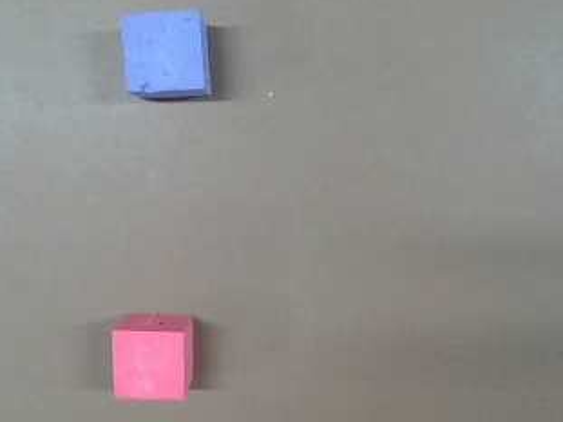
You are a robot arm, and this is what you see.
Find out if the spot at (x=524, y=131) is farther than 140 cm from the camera no
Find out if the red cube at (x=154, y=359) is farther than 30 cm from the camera yes
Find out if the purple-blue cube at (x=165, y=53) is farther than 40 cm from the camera yes
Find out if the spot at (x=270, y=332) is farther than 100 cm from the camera no
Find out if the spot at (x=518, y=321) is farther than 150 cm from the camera no
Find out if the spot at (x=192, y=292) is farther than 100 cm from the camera no
